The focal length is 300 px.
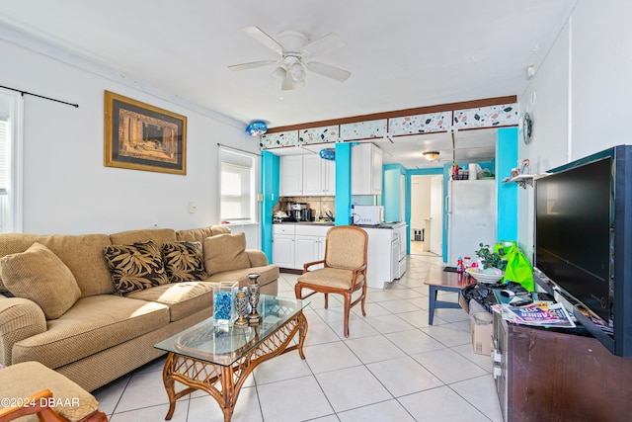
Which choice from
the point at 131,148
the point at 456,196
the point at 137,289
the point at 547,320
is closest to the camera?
the point at 547,320

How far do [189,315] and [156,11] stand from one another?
223 cm

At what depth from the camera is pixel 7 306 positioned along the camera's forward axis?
1591 millimetres

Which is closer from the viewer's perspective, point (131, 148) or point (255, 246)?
point (131, 148)

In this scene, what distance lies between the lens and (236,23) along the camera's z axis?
2.15 meters

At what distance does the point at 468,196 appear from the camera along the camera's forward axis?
14.7ft

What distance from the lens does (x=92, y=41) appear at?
241cm

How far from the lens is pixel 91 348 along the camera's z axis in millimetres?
1743

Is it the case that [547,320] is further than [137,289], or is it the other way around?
[137,289]

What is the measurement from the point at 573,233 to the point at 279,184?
184 inches

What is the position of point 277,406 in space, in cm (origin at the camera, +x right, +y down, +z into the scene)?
(-22, 114, 175)

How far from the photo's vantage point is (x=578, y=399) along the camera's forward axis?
1328 millimetres

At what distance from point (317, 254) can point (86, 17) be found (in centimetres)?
386

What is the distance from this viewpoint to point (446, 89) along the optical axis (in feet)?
10.9

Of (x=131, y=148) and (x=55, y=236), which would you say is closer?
(x=55, y=236)

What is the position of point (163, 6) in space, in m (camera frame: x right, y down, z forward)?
(-1.01, -1.35, 1.97)

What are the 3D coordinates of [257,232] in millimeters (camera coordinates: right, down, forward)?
(-1010, 373, 5141)

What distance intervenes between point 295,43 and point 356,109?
1.91m

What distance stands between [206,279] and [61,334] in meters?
1.46

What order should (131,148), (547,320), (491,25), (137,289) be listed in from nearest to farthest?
1. (547,320)
2. (491,25)
3. (137,289)
4. (131,148)

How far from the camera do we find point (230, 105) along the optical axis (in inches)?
153

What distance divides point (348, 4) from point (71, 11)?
74.0 inches

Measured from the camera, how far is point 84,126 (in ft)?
9.04
